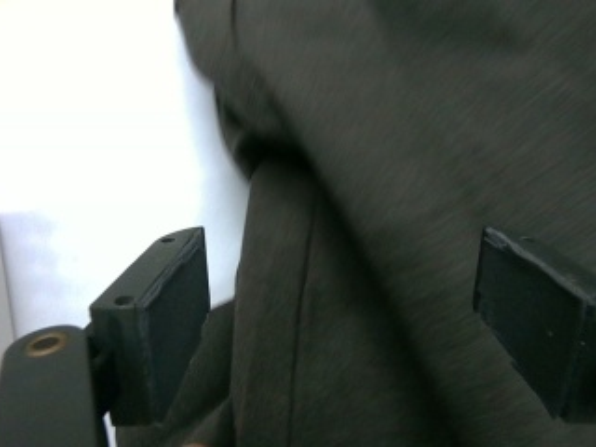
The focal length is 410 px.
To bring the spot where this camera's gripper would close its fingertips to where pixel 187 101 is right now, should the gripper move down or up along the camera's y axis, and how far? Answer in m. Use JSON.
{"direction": "up", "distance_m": 0.075}

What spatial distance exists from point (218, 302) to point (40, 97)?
149 millimetres

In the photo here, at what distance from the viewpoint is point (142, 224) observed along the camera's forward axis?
19.9 cm

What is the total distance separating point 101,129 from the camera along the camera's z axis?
0.216 m

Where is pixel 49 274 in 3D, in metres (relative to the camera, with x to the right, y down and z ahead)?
(-0.113, 0.023, 0.187)

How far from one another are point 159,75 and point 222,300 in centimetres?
13.5

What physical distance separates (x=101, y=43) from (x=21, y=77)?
4.6cm

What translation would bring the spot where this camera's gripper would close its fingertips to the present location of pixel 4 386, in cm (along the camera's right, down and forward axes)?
(-5.4, 1.5, -5.6)

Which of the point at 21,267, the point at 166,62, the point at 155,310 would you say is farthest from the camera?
the point at 166,62

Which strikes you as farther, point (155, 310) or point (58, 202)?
point (58, 202)

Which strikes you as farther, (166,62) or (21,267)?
(166,62)

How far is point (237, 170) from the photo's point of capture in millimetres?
212

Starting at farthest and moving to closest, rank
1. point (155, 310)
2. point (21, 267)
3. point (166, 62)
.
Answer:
point (166, 62) → point (21, 267) → point (155, 310)

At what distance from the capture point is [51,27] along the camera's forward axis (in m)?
0.239

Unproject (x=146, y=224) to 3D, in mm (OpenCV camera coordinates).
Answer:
(-74, 0, 199)

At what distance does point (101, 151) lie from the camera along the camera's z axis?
0.694ft

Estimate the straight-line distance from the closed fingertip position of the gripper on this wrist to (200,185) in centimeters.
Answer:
11.8

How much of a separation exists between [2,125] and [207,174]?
0.109 meters

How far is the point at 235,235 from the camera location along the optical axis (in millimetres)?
200

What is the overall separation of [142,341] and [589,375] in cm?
7.4

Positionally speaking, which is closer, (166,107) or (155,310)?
(155,310)

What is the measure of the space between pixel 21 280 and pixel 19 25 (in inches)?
6.07

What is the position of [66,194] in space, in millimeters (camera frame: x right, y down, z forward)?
(-114, -14, 202)

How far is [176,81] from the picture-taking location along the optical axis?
231mm

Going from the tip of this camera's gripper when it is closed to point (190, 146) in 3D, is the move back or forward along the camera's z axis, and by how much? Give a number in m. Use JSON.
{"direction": "forward", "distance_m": 0.103}

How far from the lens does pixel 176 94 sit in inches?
8.97

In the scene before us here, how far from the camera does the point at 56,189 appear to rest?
0.202 m
